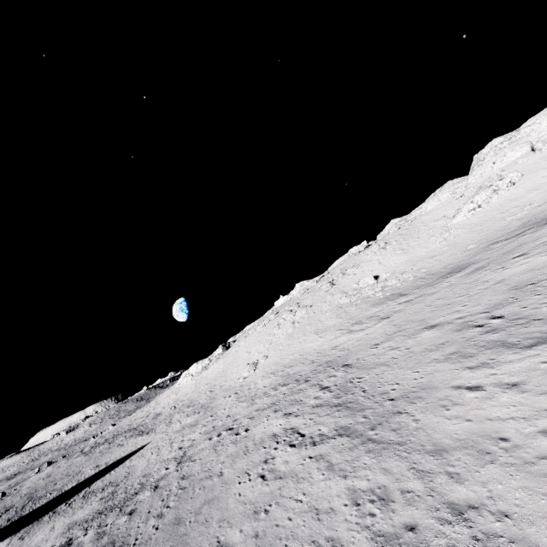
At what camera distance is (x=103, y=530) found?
16484mm

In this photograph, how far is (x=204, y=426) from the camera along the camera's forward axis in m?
27.6

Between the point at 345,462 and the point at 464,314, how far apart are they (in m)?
12.6

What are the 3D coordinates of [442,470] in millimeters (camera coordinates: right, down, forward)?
(5338, 6230, 8648)

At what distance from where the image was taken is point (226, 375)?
42.6 meters

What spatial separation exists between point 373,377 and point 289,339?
23903 mm

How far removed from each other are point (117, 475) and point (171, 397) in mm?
26662

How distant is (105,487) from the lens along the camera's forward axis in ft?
83.7

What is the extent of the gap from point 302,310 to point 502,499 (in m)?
37.9

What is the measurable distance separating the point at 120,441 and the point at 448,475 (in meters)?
44.6

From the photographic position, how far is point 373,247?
181ft

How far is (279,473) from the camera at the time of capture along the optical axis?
12609mm

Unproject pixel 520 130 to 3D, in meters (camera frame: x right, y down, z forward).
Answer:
(49.67, -28.84, 55.09)

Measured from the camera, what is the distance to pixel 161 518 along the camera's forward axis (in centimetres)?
1408

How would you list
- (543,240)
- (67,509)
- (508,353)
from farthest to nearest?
(67,509)
(543,240)
(508,353)

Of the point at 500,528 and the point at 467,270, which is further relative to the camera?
the point at 467,270

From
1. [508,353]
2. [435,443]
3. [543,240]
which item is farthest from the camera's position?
[543,240]

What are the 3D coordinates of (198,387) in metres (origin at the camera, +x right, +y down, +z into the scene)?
(-12.61, 19.24, 46.12)

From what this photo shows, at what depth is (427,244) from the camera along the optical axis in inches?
1716

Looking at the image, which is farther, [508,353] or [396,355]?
[396,355]

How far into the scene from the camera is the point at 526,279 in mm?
17312

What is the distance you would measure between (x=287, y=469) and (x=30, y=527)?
92.8 ft
